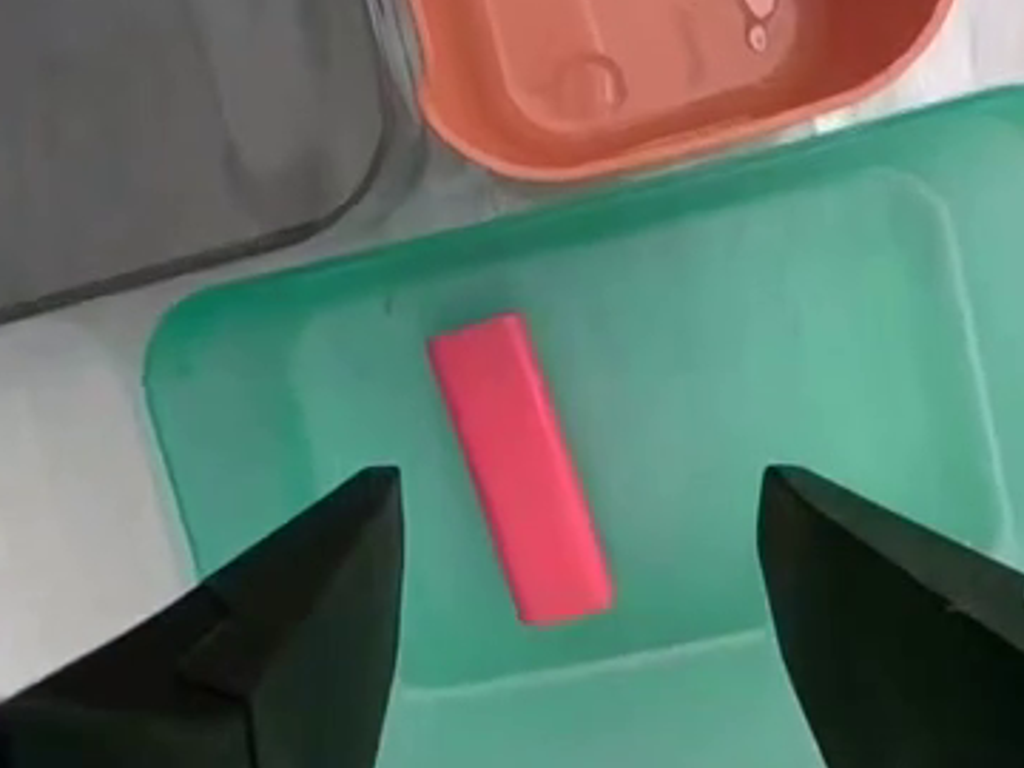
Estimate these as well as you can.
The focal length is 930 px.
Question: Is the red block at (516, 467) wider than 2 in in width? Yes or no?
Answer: no

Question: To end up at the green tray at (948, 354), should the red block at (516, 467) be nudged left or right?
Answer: right

